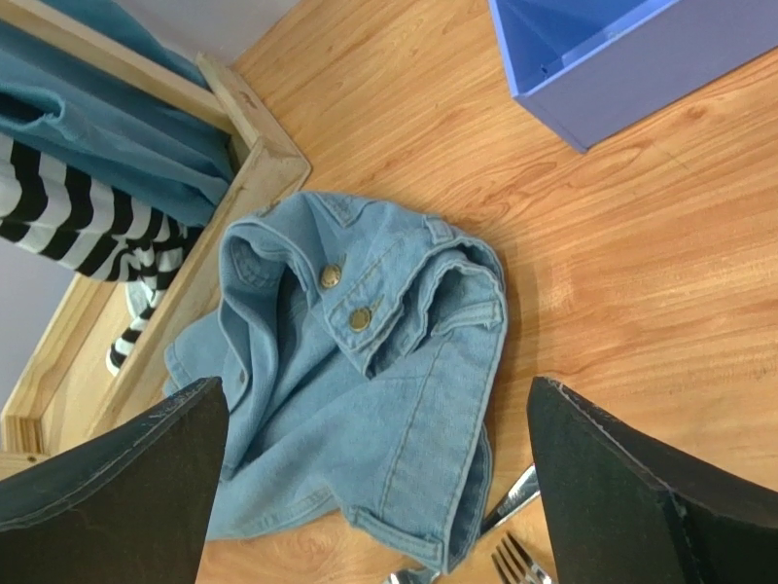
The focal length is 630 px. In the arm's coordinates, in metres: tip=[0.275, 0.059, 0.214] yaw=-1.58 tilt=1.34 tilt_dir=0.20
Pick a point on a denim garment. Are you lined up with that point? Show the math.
Denim garment: pixel (348, 340)
Where the gripper would land if lowered straight down: (680, 473)
Error right in the picture ≈ -0.183 m
Error up in the picture ≈ 0.100 m
Picture right, in the arm's axes = (cos(yaw), sin(yaw)) = (cos(-1.58), sin(-1.58)) = (-0.009, -1.000)
Picture up, in the arm's axes = (-sin(yaw), cos(yaw)) = (1.000, -0.009)
Move = error right × picture right + error up × picture up = -0.183 × (-0.009, -1.000) + 0.100 × (1.000, -0.009) = (0.102, 0.182) m
New position = tip + move = (0.275, 0.059) + (0.102, 0.182) = (0.377, 0.241) m
Length of the move = √(0.102² + 0.182²) = 0.209 m
Lined up (within 0.02 m)? 0.209 ≥ 0.02, so no
